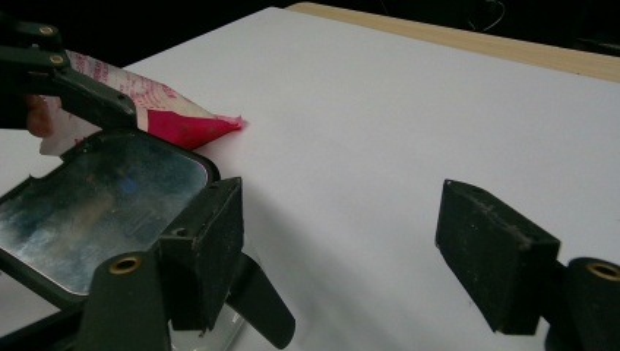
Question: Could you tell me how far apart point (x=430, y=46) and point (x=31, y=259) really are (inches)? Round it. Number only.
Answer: 16

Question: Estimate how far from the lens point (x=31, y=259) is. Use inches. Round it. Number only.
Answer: 5

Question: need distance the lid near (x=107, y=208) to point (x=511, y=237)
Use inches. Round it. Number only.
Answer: 6

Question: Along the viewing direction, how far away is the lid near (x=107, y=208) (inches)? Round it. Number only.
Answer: 5

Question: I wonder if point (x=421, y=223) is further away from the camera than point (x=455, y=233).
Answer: Yes

